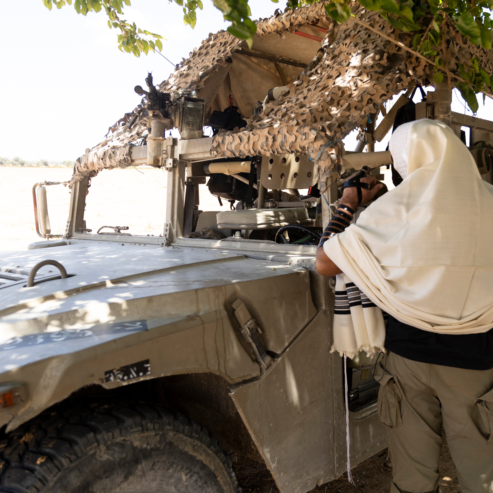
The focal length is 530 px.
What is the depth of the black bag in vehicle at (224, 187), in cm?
391.0
